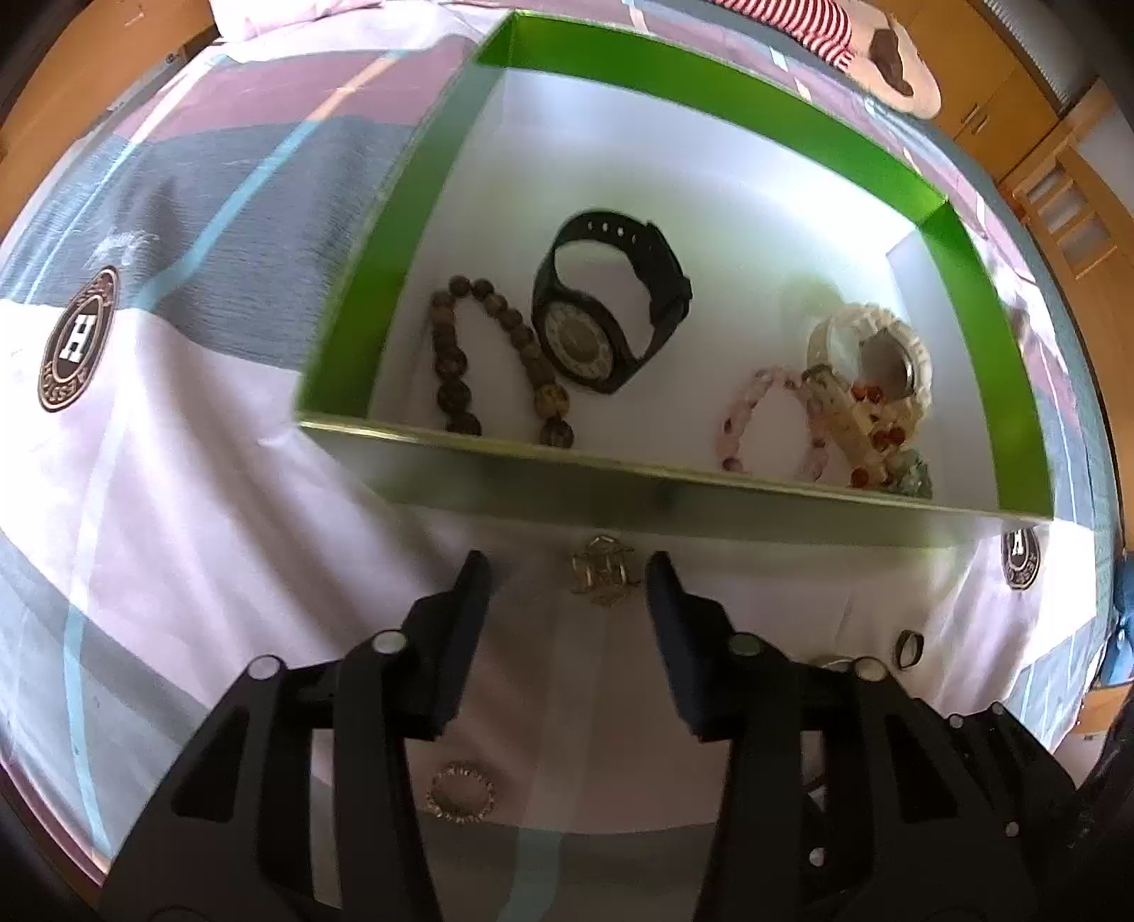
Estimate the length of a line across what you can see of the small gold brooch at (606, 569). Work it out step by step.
Physical span ≈ 2.2 cm
Edge pixels: (604, 534), (608, 605)
Apparent span = √((608 − 604)² + (605 − 534)²) = 71 px
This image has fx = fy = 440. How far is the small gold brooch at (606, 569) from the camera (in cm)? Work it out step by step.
Distance = focal length × physical span / apparent span = 440 × 2.2 / 71 = 13.6 cm
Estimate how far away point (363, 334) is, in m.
0.082
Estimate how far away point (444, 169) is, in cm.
11.2
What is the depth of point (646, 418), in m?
0.148
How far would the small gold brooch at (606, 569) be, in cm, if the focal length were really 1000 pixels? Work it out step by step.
Distance = focal length × physical span / apparent span = 1000 × 2.2 / 71 = 31.0 cm
